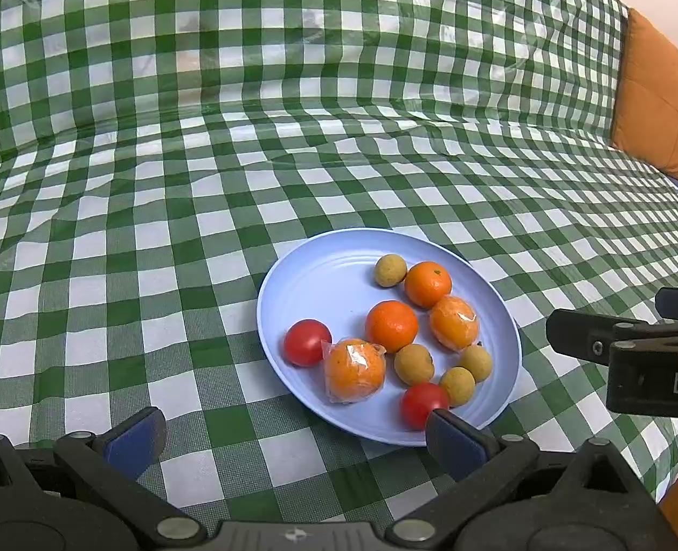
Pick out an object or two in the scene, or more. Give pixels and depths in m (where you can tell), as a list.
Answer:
- green-and-white checked plastic cloth [105,257]: 0.312 m
- round pale-blue plate [326,289]: 0.319 m
- orange cushion [660,101]

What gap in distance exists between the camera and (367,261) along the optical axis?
34.8cm

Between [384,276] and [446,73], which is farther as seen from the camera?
[446,73]

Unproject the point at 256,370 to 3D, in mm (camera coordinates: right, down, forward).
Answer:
(-55, 63, 259)

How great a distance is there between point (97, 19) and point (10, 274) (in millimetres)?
357

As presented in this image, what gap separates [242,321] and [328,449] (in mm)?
118

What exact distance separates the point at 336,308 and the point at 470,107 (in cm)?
57.1

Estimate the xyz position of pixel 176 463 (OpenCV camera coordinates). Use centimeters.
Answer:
(-9.3, 10.8, 19.9)

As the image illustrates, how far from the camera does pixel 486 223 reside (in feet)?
1.471

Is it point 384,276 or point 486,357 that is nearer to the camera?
point 486,357

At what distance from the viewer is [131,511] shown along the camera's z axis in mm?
54

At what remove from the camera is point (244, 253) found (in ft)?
1.129

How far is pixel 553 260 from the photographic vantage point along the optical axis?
1.386 ft

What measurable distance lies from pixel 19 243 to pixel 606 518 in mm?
442

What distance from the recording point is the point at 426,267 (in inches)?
12.53

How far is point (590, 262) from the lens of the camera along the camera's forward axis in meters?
0.432

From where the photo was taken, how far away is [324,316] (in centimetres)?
30.1

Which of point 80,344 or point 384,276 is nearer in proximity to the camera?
point 80,344
